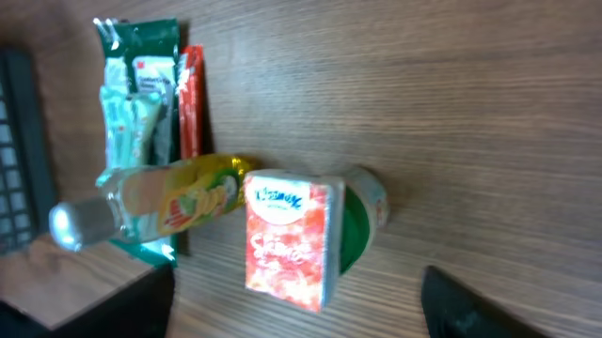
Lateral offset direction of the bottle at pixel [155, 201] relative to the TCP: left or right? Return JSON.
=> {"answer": "left"}
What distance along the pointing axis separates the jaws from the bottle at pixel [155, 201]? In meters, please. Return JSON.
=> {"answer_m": 0.116}
